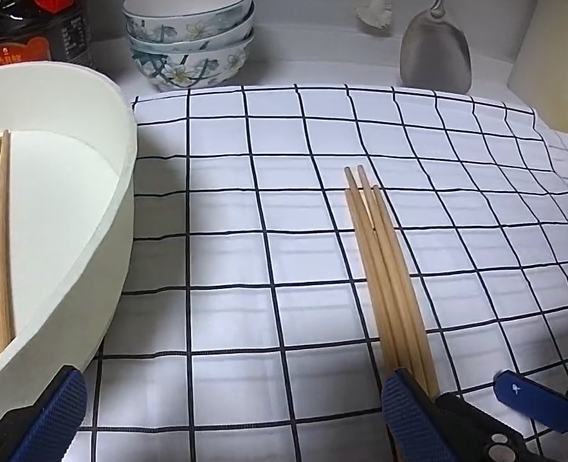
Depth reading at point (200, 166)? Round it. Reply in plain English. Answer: The camera is separated from point (200, 166) by 28 centimetres.
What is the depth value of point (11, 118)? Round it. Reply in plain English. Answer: The camera sees point (11, 118) at a depth of 25 centimetres.
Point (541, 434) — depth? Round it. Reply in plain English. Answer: The z-distance from the camera to point (541, 434) is 17 centimetres.
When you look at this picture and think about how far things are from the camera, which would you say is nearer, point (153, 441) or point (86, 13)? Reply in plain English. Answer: In the comparison between point (153, 441) and point (86, 13), the closer to the camera is point (153, 441).
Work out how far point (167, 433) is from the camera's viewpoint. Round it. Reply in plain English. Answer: The picture puts point (167, 433) at a depth of 16 centimetres.
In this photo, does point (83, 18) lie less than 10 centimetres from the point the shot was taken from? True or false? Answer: false
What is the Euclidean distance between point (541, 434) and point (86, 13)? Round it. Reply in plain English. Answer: The distance from point (541, 434) to point (86, 13) is 47 centimetres.
